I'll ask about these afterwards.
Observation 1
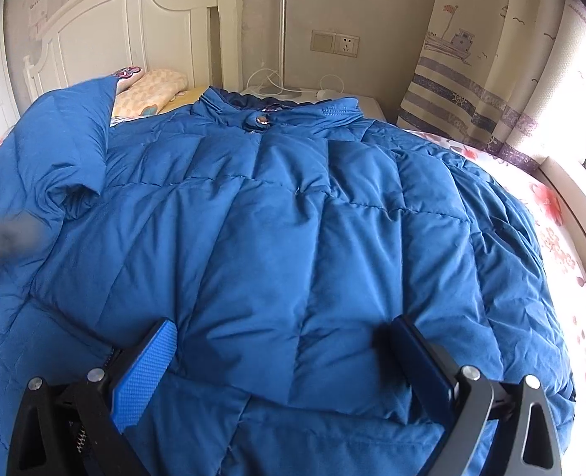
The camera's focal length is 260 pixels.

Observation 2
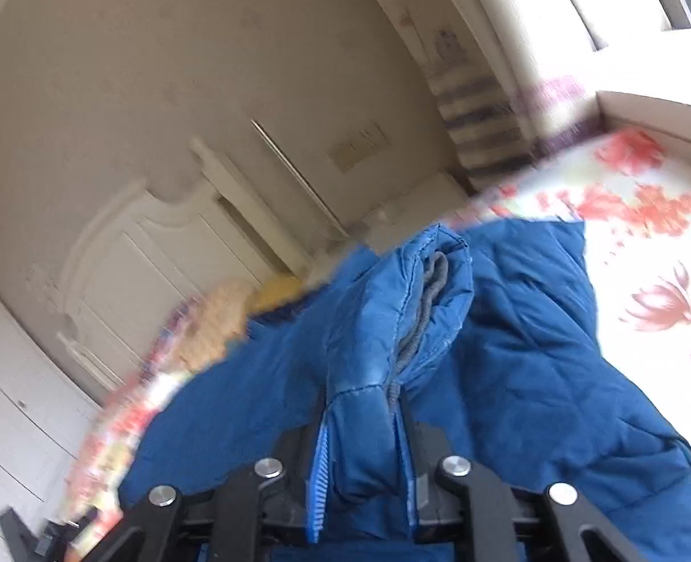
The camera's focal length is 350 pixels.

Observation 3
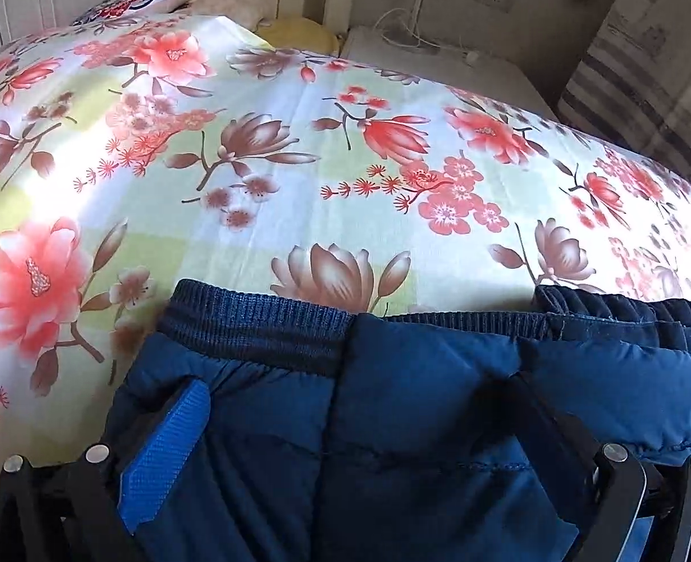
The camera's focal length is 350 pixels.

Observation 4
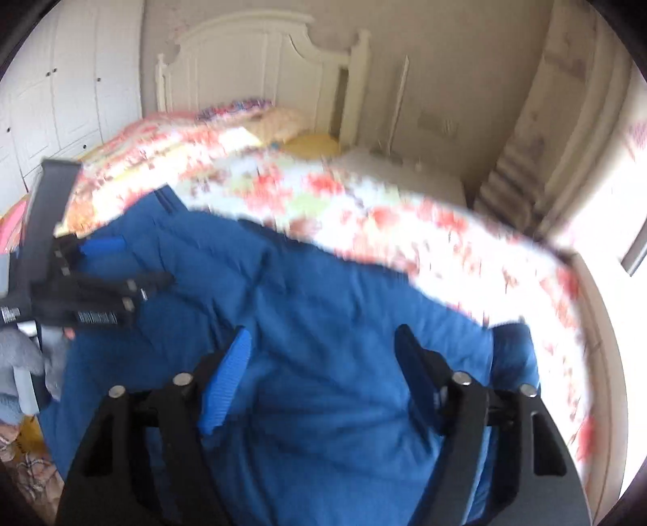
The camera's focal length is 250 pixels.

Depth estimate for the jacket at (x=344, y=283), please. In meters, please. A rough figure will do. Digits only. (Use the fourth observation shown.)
0.20
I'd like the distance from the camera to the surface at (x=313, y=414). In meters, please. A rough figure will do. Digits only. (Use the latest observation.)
0.14
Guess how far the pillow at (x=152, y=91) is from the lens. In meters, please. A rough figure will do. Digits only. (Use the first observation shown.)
0.70
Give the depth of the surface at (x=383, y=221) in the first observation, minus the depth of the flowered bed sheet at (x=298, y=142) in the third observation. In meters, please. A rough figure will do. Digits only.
-0.08
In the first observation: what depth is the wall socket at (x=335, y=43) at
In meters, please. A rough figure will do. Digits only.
0.73
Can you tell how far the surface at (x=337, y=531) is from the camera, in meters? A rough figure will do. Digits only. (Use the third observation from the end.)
0.15
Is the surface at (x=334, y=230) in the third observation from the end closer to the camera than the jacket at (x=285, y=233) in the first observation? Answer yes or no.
no
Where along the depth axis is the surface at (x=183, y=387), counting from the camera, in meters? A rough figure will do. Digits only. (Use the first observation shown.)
0.08
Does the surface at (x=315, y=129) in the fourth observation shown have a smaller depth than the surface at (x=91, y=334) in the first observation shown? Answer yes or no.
no
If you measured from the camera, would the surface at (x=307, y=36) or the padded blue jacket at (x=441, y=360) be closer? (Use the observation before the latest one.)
padded blue jacket at (x=441, y=360)
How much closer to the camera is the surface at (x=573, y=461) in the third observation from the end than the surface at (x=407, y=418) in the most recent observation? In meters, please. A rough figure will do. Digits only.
0.04
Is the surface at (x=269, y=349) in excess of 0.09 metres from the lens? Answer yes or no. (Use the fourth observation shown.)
yes
